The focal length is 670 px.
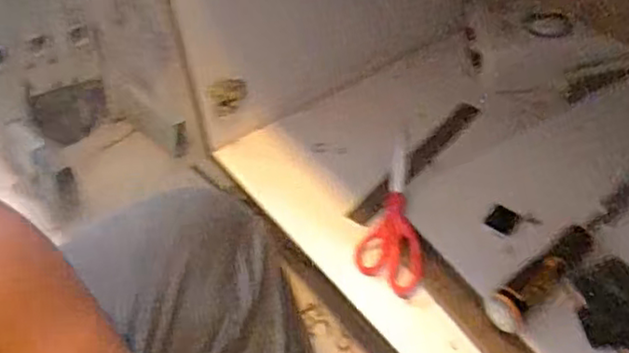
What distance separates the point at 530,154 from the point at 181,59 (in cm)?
57.9

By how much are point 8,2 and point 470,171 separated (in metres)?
0.756

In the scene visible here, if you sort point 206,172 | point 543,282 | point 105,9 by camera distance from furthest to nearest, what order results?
point 105,9 → point 206,172 → point 543,282

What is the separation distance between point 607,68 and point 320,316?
49.3 cm

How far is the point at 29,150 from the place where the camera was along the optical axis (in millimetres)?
1025

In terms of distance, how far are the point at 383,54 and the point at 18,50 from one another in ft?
1.927

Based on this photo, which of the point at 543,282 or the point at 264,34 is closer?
the point at 543,282

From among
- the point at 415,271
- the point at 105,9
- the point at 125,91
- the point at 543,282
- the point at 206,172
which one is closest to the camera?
the point at 543,282

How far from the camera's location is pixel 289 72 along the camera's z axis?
1088mm

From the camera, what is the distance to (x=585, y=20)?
0.852 m

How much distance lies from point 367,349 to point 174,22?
1.815 feet

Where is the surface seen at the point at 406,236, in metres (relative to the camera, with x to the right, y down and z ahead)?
(0.098, 0.063, 0.705)

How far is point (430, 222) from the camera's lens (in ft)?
2.485

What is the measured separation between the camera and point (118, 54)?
42.05 inches

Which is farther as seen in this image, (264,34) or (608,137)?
(264,34)

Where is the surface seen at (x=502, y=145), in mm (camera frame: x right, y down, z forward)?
(217, -35, 761)

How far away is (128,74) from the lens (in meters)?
1.098

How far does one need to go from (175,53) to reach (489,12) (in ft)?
1.589

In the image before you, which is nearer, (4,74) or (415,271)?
(415,271)

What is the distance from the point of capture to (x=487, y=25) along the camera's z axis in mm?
920

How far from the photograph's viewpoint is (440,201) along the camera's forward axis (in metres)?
0.765

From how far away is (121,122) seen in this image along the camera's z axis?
116.8 centimetres

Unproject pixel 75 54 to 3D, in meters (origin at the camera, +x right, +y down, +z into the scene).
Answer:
(-0.380, -0.195, 1.079)
